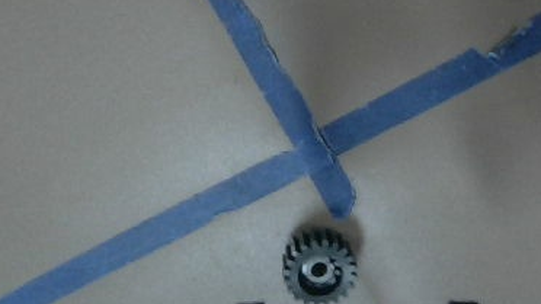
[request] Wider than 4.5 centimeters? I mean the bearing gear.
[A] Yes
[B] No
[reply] [B]
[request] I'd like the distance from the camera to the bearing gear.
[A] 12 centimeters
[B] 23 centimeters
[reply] [B]
